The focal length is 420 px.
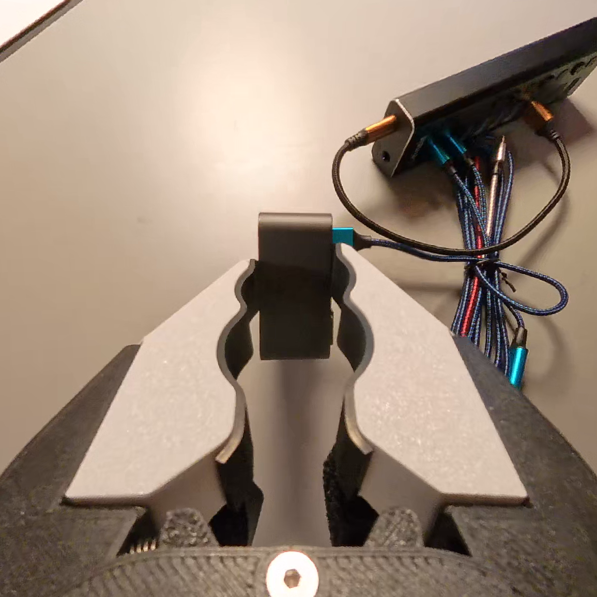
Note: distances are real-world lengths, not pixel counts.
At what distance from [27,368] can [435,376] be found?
215mm

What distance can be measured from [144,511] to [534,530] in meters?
0.057

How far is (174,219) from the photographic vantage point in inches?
9.95

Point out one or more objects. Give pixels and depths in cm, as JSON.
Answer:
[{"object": "long black hub", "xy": [509, 81], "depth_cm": 24.8}]

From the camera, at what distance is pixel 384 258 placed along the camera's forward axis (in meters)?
0.258

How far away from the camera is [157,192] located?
0.846 ft

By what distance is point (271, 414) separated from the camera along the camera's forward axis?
220mm

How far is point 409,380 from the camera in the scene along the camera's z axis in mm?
84

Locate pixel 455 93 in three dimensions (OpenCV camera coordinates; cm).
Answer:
(9.0, -11.7, 24.0)

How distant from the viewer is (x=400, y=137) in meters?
0.246

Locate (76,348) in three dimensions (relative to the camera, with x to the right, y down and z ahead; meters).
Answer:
(-0.119, 0.027, 0.221)

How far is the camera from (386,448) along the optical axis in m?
0.070

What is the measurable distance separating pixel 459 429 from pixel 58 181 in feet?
0.880

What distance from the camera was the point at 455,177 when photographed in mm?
259
